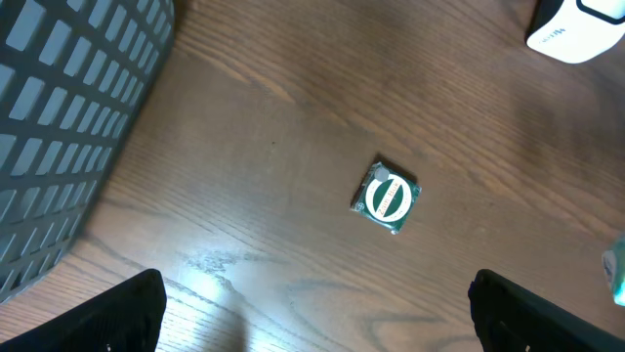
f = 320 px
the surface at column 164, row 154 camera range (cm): 37.1
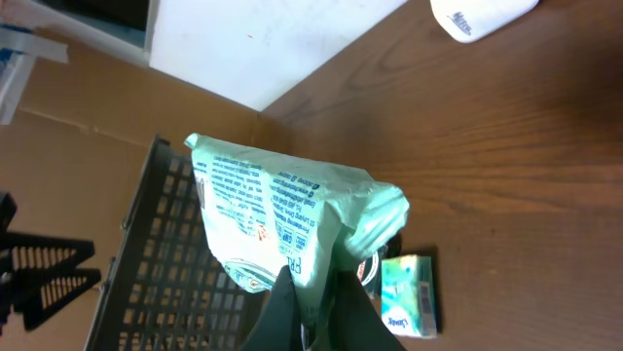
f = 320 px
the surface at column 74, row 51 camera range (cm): 79.8
